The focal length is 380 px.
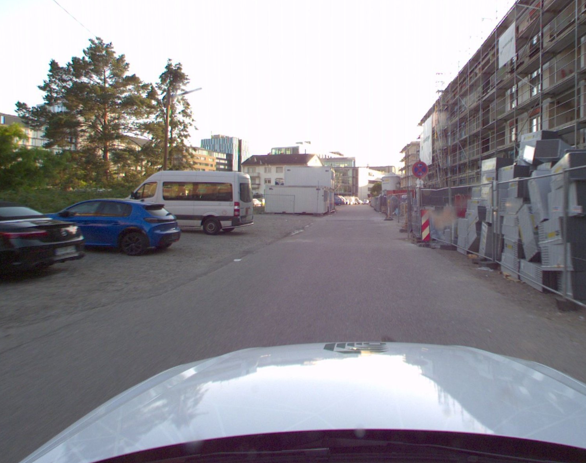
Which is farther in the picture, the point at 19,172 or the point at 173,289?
the point at 19,172

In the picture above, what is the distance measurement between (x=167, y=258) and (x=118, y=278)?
97.4 inches

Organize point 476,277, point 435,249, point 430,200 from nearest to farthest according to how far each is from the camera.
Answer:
point 476,277
point 435,249
point 430,200

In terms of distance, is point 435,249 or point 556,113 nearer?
point 435,249

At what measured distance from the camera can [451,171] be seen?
38338 millimetres

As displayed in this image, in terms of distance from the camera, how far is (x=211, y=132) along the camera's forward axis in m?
27.9

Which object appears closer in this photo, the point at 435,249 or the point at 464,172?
the point at 435,249

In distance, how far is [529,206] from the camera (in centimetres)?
643

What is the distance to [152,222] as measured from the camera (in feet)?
35.1

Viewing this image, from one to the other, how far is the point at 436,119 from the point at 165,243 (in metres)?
37.8

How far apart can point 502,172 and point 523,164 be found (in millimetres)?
571

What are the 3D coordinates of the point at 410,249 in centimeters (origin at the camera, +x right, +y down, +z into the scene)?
(375, 55, 1168)

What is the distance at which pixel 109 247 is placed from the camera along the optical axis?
10.9m

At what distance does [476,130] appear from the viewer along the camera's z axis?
87.6 ft

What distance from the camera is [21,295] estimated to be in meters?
6.82

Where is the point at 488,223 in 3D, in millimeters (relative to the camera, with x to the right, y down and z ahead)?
(4821, -189, 8760)

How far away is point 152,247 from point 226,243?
11.5ft

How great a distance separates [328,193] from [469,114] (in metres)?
19.0

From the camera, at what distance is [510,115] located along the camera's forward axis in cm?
2118

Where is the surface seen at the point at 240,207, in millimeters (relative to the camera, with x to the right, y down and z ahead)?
(-2037, -1010, 16220)

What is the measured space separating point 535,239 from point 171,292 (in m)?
6.41

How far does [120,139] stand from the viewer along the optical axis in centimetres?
3949

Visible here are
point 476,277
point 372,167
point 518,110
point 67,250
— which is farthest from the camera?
point 372,167
